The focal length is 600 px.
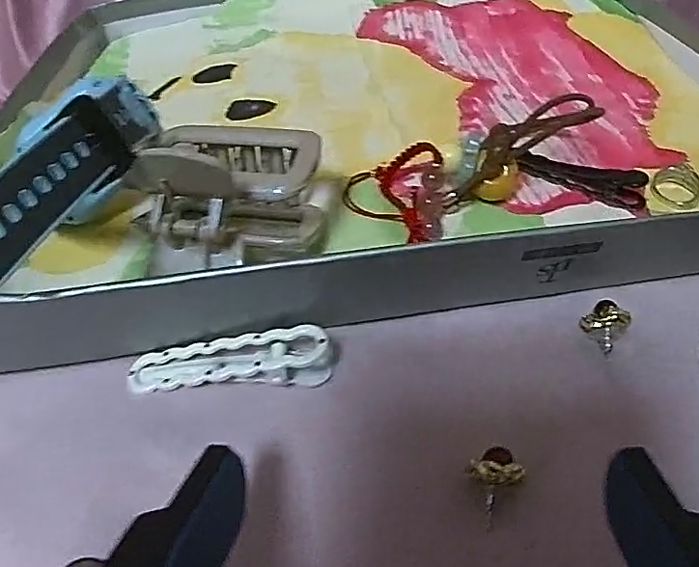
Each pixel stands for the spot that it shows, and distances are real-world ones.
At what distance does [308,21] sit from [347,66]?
0.05m

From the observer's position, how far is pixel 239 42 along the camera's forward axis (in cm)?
30.7

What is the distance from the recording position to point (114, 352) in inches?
6.22

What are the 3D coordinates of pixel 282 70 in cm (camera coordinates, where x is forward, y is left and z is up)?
(28.4, 3.6, 10.6)

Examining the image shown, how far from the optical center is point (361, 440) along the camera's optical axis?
143mm

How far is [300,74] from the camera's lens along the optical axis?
0.28 m

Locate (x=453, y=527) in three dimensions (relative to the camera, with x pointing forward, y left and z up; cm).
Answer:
(12.5, -2.2, -5.5)

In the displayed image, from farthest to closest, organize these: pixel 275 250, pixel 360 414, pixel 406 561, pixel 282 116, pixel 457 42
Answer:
pixel 457 42
pixel 282 116
pixel 275 250
pixel 360 414
pixel 406 561

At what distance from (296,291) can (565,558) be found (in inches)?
3.57

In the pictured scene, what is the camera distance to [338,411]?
14.9 centimetres

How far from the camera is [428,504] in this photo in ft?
0.42

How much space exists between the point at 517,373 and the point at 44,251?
15.8 cm

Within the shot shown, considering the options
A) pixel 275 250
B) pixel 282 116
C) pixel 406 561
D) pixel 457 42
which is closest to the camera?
pixel 406 561

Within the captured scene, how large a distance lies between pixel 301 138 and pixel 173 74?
0.15 m

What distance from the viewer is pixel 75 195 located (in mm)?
135

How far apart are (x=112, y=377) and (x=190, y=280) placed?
0.147ft

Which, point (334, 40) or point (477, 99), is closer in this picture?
point (477, 99)

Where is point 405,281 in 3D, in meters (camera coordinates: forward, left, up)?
(0.151, -0.014, 0.001)

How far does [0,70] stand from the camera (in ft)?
2.21

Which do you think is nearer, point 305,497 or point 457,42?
point 305,497

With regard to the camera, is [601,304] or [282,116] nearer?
[601,304]

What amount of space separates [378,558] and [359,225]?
0.11m

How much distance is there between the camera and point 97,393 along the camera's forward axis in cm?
15.3
